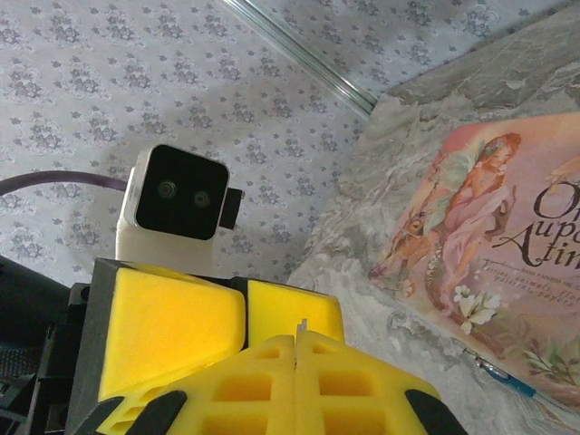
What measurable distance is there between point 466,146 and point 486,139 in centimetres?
1.9

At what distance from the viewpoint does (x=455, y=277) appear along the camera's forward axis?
0.855 feet

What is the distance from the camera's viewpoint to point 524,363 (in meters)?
0.194

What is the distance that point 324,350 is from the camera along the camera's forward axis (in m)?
0.081

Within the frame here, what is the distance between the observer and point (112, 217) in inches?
24.88

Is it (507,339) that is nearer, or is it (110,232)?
(507,339)

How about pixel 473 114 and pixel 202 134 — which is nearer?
pixel 473 114

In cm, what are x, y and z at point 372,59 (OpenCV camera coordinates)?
(15.9, -31.3, 69.4)

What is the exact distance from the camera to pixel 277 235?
2.483ft

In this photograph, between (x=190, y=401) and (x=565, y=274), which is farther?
(x=565, y=274)

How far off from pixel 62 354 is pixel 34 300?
0.077 meters

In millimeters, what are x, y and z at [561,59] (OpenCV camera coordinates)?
(302, -177, 392)

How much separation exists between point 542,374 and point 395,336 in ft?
0.708

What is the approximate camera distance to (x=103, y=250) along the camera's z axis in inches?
24.68

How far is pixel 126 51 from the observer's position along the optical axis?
0.635 m

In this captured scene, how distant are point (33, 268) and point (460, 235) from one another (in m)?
0.647

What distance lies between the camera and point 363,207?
0.586 metres

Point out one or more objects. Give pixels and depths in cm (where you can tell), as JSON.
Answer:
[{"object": "pink floral box", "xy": [508, 236], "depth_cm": 24.1}, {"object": "padlock", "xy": [508, 382]}, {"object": "key", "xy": [299, 325]}]
